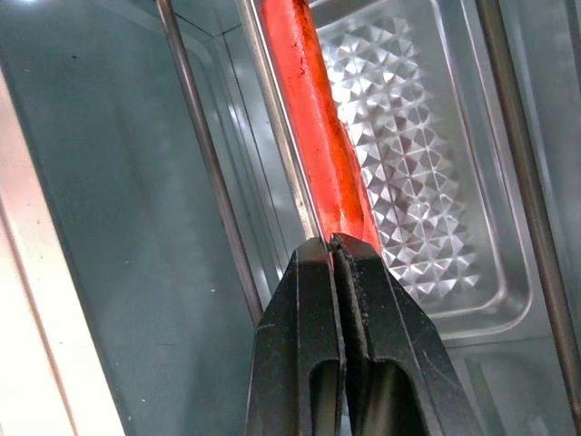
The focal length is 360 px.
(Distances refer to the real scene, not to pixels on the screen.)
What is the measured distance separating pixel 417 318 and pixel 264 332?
28 mm

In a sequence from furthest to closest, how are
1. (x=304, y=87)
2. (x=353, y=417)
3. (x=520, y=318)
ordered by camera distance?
(x=520, y=318) > (x=304, y=87) > (x=353, y=417)

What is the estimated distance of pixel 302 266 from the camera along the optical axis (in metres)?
0.075

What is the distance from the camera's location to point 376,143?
1.052ft

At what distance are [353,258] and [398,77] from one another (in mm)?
278

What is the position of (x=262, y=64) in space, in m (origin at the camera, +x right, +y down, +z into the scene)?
(-0.007, -0.046, 0.108)

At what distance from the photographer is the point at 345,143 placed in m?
0.118

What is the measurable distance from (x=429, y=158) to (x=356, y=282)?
273mm

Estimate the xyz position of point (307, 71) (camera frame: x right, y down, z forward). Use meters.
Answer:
(0.006, -0.043, 0.104)

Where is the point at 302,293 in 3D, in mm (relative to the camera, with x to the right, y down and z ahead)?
(3, 15, 68)

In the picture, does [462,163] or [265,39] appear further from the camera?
[462,163]

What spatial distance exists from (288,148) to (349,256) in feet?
0.144

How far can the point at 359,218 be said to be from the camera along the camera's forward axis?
0.354ft

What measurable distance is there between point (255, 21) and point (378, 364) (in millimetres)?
100

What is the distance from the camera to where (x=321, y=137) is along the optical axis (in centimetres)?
10.4

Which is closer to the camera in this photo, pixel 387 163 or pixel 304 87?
pixel 304 87

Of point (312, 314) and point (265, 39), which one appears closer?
point (312, 314)

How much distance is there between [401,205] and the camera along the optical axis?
32.2 centimetres

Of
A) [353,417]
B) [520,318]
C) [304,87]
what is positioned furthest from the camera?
[520,318]

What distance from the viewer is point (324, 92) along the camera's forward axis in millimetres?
107

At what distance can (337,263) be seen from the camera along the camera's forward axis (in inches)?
3.24

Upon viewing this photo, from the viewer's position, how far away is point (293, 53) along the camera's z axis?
0.341ft

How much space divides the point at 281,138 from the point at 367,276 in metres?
0.054
